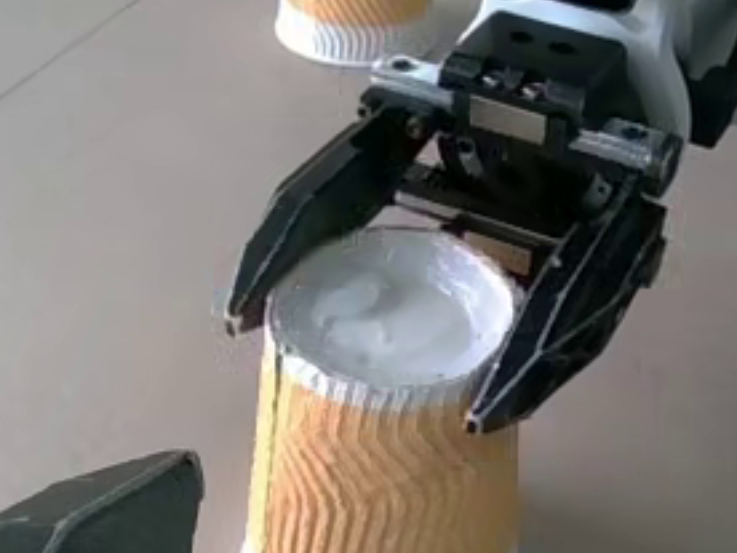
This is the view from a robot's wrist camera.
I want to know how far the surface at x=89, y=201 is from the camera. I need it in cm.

That's 39.0 cm.

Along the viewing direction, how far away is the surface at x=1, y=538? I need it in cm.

It's roughly 7.4 cm from the lens.

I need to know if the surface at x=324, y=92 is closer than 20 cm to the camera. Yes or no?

No.

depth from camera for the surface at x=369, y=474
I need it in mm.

It's roughly 215 mm from the lens.

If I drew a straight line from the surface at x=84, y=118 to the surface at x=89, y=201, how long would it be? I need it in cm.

I get 5.6 cm.

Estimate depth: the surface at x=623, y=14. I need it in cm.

I'd estimate 25.2 cm.

